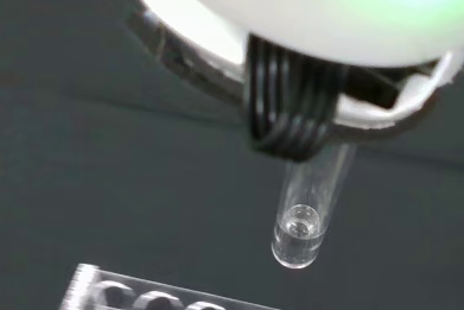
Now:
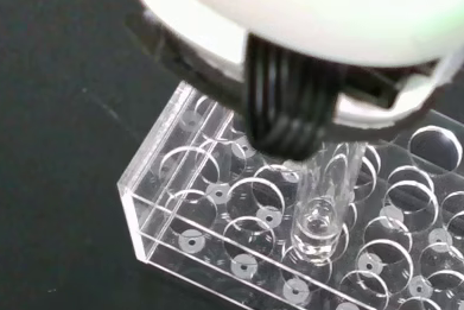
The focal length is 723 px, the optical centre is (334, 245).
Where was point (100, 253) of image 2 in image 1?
out of view
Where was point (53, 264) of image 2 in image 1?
out of view
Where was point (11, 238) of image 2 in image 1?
out of view
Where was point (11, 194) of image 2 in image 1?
out of view
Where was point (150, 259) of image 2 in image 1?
out of view
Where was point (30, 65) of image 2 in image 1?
out of view
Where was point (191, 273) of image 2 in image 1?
out of view
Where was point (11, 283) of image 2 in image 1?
out of view
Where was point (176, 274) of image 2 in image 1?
out of view
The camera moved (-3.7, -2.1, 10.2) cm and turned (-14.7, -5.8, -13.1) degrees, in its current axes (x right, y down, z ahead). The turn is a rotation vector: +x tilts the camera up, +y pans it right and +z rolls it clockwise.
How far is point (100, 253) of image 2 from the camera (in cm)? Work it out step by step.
Match in image 1: out of view, so can't triangulate
Depth by eye ≈ 29.4 cm
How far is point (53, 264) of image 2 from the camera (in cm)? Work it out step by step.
Match in image 1: out of view, so can't triangulate
Depth by eye ≈ 28.9 cm
